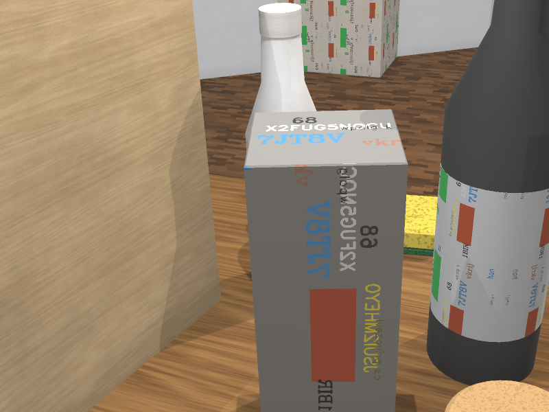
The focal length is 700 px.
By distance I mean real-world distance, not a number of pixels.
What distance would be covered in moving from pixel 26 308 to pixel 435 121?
2562mm

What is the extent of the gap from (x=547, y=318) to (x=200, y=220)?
0.910 feet

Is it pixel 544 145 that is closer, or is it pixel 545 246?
pixel 544 145

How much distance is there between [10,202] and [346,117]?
188 mm

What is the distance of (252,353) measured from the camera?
522mm

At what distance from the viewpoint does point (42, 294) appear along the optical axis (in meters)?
0.418

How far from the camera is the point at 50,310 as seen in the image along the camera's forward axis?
0.427 meters

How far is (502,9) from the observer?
38.7 centimetres

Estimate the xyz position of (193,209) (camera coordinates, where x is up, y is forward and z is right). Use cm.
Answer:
(-0.3, 52.1, -6.0)

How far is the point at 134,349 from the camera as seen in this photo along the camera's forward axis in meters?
0.503

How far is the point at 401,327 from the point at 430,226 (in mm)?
119

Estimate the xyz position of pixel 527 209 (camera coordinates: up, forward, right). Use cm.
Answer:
(-0.2, 41.4, 14.9)

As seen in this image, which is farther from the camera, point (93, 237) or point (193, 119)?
point (193, 119)

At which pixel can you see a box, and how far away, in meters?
[326,257], 0.348 meters

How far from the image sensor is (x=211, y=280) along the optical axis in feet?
1.847

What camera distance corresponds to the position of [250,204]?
0.335 meters

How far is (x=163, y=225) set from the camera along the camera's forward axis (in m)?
0.497

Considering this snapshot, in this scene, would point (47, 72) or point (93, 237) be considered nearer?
point (47, 72)
